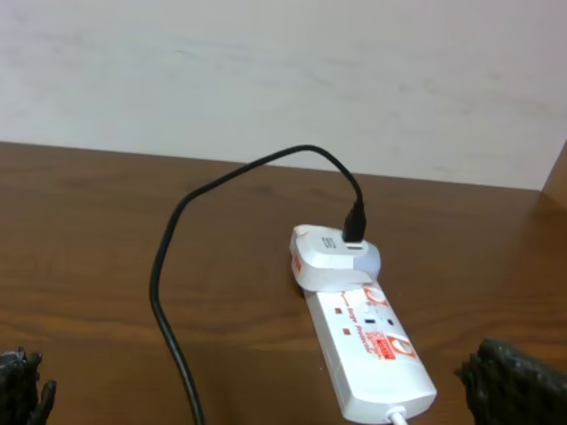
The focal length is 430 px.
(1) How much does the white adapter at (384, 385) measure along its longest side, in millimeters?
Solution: 160
